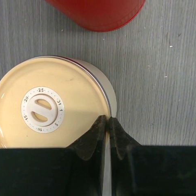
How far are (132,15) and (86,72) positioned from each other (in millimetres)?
89

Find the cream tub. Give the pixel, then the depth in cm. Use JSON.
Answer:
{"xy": [45, 108], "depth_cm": 16.2}

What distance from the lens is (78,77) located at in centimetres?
15.2

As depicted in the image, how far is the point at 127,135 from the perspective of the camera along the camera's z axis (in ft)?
0.33

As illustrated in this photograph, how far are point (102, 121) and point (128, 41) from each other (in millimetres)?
117

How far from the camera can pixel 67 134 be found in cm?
16.4

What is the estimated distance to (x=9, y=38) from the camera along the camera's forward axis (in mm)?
237

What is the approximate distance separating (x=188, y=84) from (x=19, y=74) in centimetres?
18.0

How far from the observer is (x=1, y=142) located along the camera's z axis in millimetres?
174

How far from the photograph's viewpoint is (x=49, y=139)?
16.8 centimetres

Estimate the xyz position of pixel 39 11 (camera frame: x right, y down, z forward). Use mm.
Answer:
(-71, -107, 222)

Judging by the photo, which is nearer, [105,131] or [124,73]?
[105,131]

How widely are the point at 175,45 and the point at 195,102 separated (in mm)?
71

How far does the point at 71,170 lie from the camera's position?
44mm

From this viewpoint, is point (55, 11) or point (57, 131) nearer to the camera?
point (57, 131)

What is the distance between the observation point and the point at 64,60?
153 mm

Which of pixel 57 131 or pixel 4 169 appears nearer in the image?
pixel 4 169

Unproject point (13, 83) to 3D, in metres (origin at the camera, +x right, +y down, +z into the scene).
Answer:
(-0.077, -0.013, 0.166)
